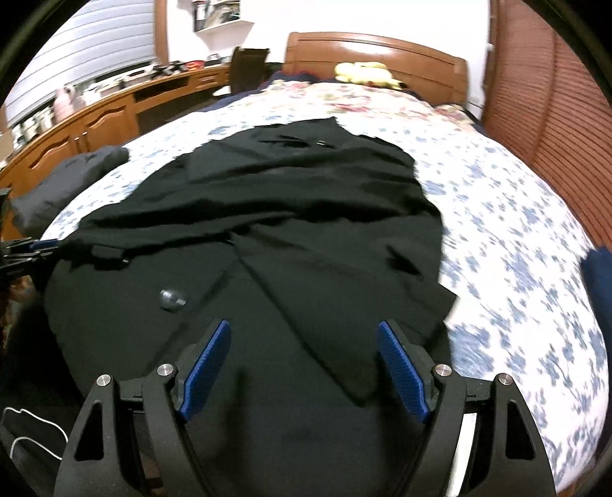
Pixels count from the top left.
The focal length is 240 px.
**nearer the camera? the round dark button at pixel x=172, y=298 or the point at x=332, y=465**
The point at x=332, y=465.

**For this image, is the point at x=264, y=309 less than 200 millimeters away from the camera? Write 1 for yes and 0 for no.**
1

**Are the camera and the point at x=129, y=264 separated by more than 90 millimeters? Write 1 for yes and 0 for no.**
1

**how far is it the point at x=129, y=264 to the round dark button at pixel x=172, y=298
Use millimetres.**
Approximately 64 millimeters.

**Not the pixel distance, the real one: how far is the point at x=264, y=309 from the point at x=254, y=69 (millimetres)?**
Approximately 1605 millimeters.

